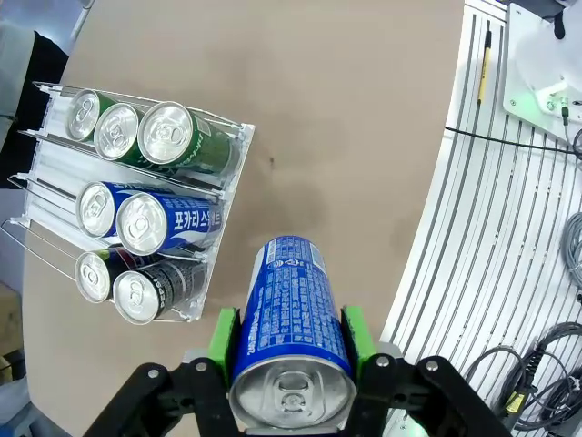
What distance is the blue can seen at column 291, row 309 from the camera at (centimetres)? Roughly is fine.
13

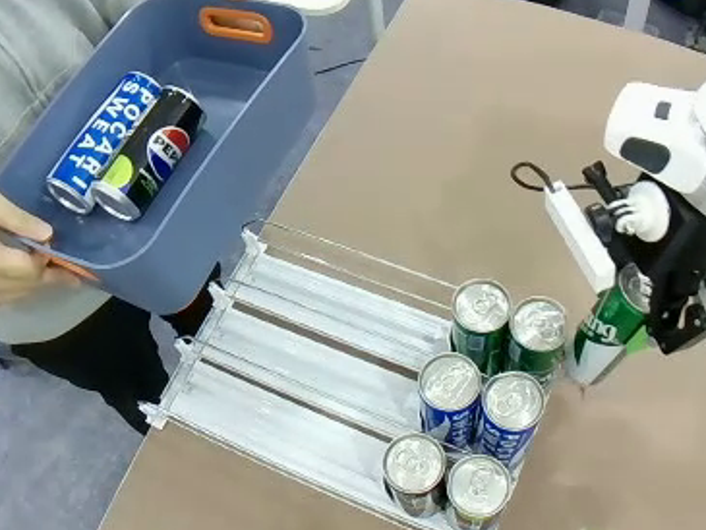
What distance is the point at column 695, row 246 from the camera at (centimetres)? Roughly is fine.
43

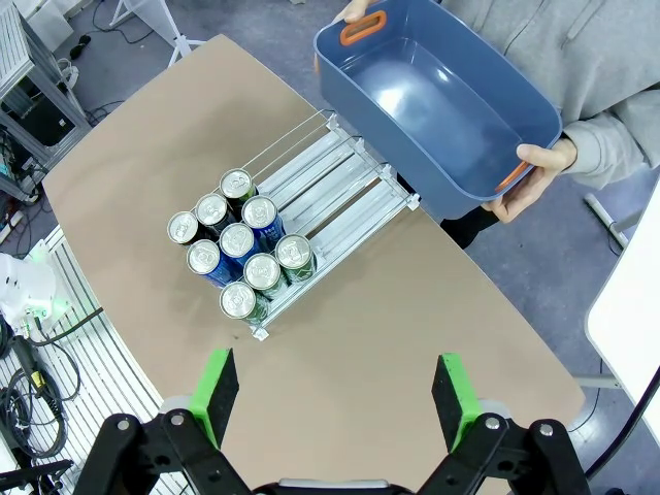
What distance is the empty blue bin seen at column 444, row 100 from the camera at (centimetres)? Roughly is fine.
48

